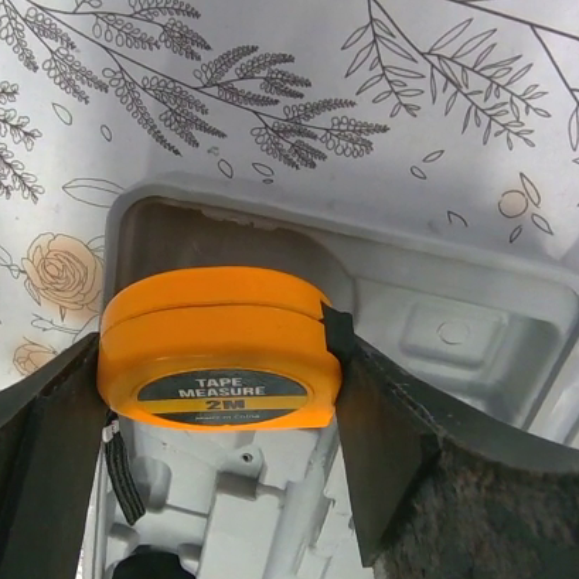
| sensor-to-round orange tape measure at <211, 347> distance | 11.4 cm |
